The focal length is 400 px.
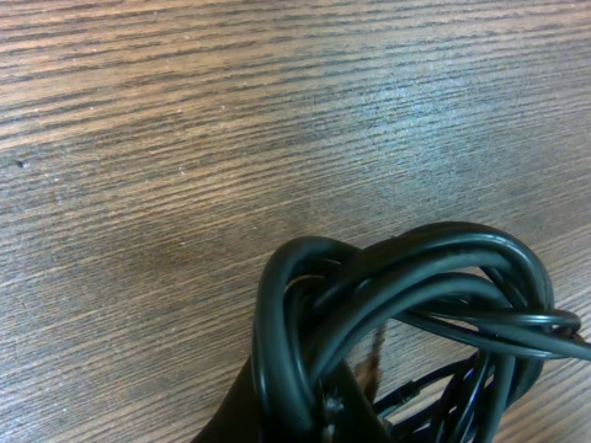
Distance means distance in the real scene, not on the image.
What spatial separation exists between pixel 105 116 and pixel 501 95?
0.449 ft

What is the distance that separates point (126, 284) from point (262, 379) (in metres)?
0.06

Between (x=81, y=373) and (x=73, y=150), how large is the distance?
63 millimetres

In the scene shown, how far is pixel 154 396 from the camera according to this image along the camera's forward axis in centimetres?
12.3

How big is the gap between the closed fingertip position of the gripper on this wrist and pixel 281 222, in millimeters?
46

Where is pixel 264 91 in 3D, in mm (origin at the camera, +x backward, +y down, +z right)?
(-116, -38, -9)

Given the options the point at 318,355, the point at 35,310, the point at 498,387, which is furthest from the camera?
the point at 498,387

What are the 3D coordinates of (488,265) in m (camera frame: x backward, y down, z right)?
(-0.109, 0.012, 0.053)

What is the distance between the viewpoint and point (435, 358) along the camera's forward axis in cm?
16.6

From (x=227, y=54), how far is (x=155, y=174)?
3.8cm

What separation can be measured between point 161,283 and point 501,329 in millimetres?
97

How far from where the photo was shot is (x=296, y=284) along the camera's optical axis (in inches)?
3.87

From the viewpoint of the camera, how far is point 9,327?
0.10 metres

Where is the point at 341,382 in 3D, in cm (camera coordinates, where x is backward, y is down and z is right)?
(-7.2, 2.9, 0.8)

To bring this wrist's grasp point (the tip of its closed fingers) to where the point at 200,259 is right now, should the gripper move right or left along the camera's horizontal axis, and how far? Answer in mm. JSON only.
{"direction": "left", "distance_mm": 28}

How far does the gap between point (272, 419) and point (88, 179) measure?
0.07 m

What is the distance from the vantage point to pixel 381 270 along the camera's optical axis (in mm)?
100

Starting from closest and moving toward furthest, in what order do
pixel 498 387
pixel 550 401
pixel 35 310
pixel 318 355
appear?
pixel 318 355
pixel 35 310
pixel 498 387
pixel 550 401

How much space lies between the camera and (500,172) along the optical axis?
15.8 cm

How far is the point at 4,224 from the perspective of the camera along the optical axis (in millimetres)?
98

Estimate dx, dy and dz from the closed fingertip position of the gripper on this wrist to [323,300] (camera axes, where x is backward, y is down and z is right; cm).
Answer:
(0.0, -1.5, 0.7)

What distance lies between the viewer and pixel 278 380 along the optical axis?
0.241 ft

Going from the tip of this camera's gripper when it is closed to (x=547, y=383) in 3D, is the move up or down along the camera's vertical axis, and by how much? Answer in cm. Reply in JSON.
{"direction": "down", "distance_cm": 4.9}

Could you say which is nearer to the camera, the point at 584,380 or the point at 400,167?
the point at 400,167

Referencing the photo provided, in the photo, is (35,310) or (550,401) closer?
(35,310)

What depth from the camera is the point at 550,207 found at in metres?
0.17
